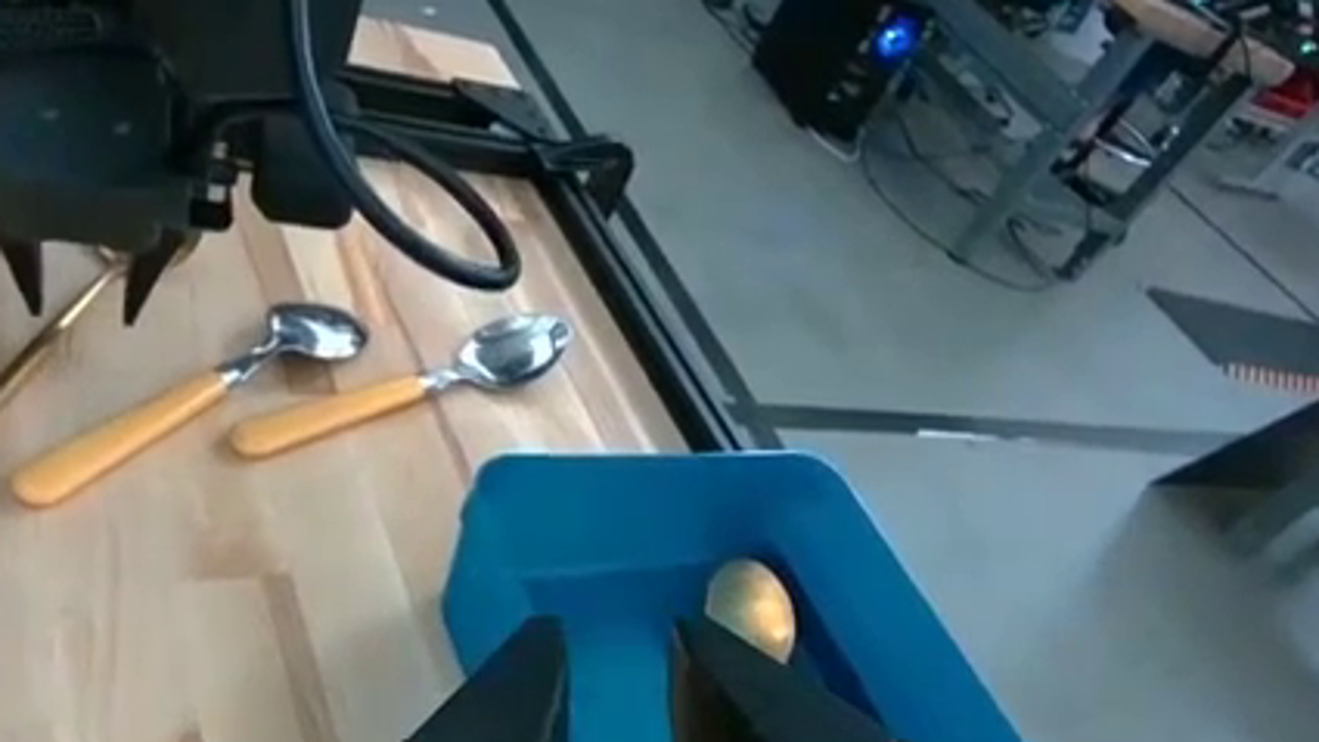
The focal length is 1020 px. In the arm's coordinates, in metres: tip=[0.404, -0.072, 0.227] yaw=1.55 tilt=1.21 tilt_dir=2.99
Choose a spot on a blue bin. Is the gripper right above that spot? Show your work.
Blue bin: pixel (600, 535)
Going straight down, the gripper lands: below the image
Error right in the image ≈ 0.086 m
Error up in the image ≈ 0.236 m
Image right, in the arm's axes = (cos(yaw), sin(yaw)) = (cos(1.55), sin(1.55)) = (0.021, 1.000)
Image up, in the arm's axes = (-sin(yaw), cos(yaw)) = (-1.000, 0.021)
Move = error right × image right + error up × image up = 0.086 × (0.021, 1.000) + 0.236 × (-1.000, 0.021) = (-0.234, 0.091) m
Target = tip + move = (0.404, -0.072) + (-0.234, 0.091) = (0.170, 0.019) m
Length of the move = √((-0.234)² + 0.091²) = 0.251 m
Lined up (within 0.02 m)? 0.251 ≥ 0.02, so no
